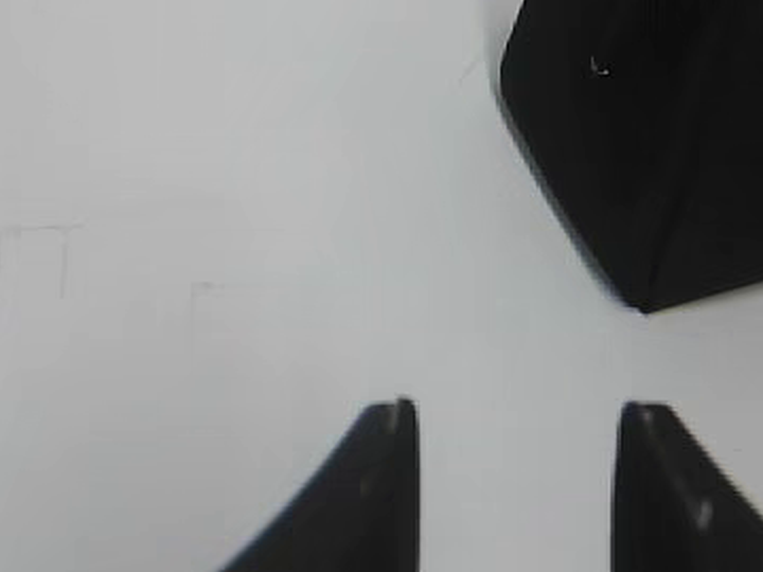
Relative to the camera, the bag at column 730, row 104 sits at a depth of 0.363 m.
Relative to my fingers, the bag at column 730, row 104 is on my right.
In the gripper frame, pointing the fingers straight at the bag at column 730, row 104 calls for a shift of 0.076 m to the right and 0.023 m down.
